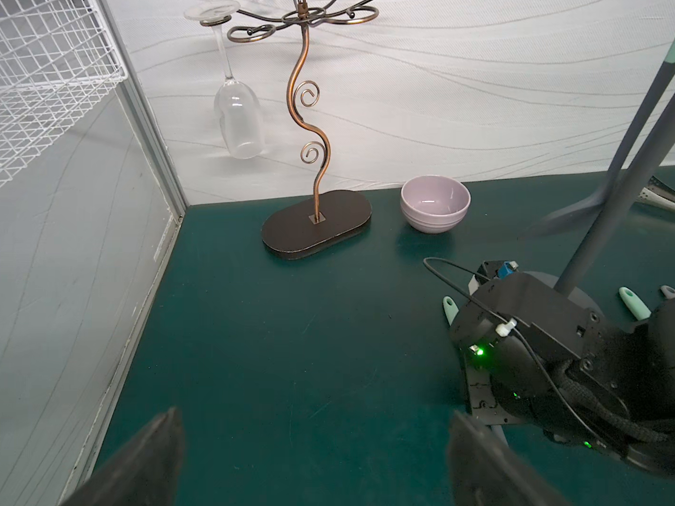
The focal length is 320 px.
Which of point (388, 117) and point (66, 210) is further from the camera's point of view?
point (388, 117)

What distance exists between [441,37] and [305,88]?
23.0 centimetres

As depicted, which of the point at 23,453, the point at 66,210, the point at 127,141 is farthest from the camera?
the point at 127,141

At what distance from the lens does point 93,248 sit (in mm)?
438

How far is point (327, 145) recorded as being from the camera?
1.641ft

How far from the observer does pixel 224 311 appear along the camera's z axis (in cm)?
48.4

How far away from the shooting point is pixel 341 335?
1.484 ft

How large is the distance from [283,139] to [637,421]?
0.553m

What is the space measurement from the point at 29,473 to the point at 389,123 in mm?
684

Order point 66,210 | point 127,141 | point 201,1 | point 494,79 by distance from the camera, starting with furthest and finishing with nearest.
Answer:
point 494,79, point 127,141, point 201,1, point 66,210

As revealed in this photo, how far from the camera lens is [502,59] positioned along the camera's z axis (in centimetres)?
55.5

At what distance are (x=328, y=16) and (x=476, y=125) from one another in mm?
358

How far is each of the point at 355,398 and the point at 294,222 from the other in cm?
31.2

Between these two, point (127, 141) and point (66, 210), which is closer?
point (66, 210)

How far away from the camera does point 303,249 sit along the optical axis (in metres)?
0.543

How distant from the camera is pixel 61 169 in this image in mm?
399

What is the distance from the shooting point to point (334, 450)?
0.355 meters

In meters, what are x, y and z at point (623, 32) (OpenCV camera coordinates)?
(0.450, -0.328, 0.542)

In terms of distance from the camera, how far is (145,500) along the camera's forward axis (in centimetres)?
7.6

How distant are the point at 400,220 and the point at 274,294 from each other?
0.272m

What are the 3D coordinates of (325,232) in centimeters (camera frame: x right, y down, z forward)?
(-2.5, -3.4, 56.7)

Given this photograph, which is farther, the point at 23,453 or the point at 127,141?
the point at 127,141

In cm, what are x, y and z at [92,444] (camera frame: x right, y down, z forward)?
(-30.1, 22.1, 36.9)
